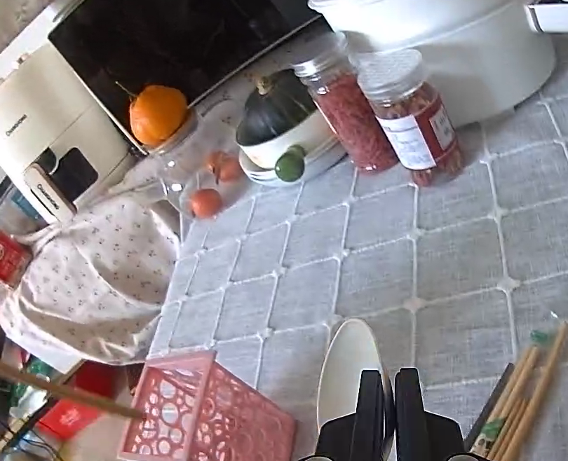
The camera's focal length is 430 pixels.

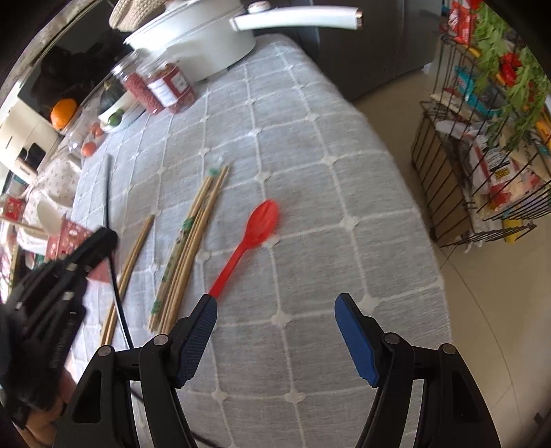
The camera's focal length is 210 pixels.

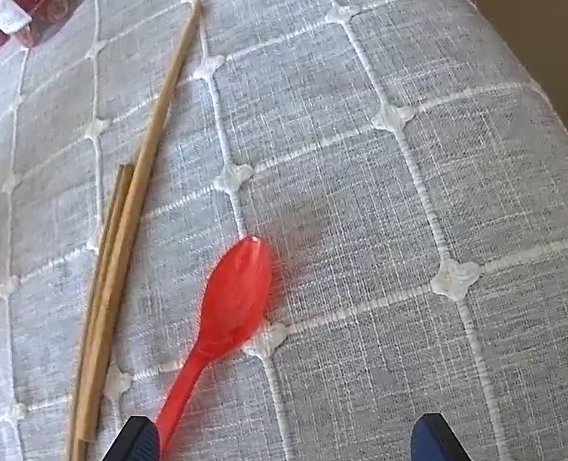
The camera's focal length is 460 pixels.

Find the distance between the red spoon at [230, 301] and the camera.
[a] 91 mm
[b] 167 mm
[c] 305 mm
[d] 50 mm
b
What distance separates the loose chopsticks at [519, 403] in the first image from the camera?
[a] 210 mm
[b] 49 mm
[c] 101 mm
a
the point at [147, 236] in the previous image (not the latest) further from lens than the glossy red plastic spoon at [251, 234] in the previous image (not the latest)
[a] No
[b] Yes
b
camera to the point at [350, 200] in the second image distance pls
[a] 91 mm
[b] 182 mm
b
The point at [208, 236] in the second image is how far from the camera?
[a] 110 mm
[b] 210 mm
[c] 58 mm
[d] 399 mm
b
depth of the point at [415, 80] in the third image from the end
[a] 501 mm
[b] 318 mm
b
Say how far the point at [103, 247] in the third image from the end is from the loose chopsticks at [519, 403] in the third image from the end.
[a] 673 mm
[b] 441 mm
a
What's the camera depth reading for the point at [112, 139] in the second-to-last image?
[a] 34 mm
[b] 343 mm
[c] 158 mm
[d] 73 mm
b
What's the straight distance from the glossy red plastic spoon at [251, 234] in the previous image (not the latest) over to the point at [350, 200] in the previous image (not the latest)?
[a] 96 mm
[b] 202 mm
a
